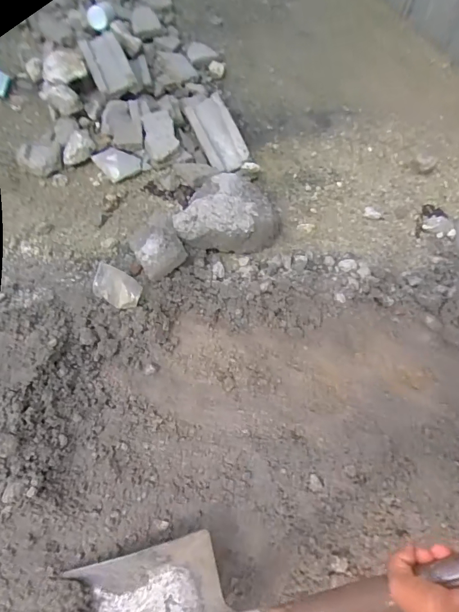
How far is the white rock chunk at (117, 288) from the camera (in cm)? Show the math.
Endpoints: (94, 277), (139, 299)
Real span ≈ 9.4 cm
Apparent span = √((139 − 94)² + (299 − 277)²) = 50 px
Focal length ≈ 410 px
Distance from the camera = focal length × real span / apparent span = 410 × 9.4 / 50 = 77.1 cm
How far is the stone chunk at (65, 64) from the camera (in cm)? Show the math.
Endpoints: (42, 71), (87, 71)
Real span ≈ 10.9 cm
Apparent span = 87 − 42 = 45 px
Distance from the camera = focal length × real span / apparent span = 410 × 10.9 / 45 = 99.3 cm
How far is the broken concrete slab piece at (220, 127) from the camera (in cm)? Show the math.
Endpoints: (201, 100), (236, 170)
Real span ≈ 19.4 cm
Apparent span = √((236 − 201)² + (170 − 100)²) = 78 px
Distance from the camera = focal length × real span / apparent span = 410 × 19.4 / 78 = 102.0 cm
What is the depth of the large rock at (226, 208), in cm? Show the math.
Endpoints: (172, 216), (279, 216)
Real span ≈ 22.8 cm
Apparent span = 279 − 172 = 107 px
Distance from the camera = focal length × real span / apparent span = 410 × 22.8 / 107 = 87.4 cm
